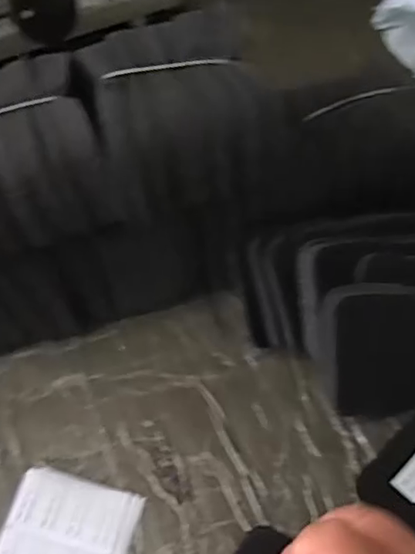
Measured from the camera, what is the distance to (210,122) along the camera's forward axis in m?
0.380

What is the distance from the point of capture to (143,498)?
413mm

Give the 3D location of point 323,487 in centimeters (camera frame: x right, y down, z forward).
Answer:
(8.4, 15.3, 40.9)

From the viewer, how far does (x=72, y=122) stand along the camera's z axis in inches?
14.99

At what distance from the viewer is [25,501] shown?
415 millimetres

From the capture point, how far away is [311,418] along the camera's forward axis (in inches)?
17.25

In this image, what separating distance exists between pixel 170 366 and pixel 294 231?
149 mm

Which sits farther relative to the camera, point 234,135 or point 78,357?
point 78,357

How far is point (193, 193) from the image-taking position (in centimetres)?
40.3

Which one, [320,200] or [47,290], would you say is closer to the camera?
[47,290]

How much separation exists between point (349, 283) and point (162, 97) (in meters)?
0.186

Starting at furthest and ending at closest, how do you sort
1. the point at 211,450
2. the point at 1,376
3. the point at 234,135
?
the point at 1,376 → the point at 211,450 → the point at 234,135

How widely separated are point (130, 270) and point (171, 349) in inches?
3.03

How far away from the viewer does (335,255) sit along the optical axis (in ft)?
1.372

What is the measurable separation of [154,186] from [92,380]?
7.02 inches

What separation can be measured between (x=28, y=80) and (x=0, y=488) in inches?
11.67

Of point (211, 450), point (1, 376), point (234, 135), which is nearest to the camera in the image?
point (234, 135)

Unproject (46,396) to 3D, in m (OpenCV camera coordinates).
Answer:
(-0.131, 0.097, 0.463)

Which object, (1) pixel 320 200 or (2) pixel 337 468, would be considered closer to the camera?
(2) pixel 337 468

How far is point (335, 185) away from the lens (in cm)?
49.5

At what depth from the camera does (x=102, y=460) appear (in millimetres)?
432

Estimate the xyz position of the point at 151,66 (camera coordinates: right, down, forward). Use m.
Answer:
(-0.039, -0.144, 0.408)

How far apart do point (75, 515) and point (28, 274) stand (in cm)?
18.0
